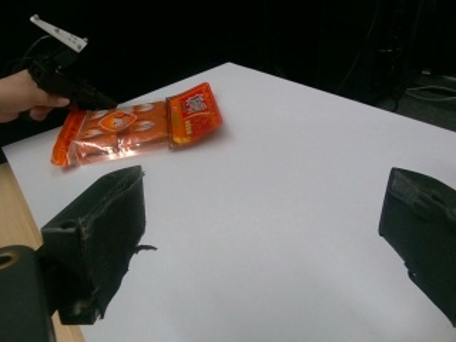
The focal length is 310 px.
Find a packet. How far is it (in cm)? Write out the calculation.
Pixel: (113, 133)
Opposite edges: (55, 142), (218, 110)
Size in pixels = √((218 - 55)² + (142 - 110)²) = 166 px
Physical size ≈ 25.9 cm
Depth = focal length × physical size / size in pixels = 310 × 25.9 / 166 = 48.4 cm
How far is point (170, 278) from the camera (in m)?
0.291
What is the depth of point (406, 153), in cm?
40.3
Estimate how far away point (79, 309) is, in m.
0.068
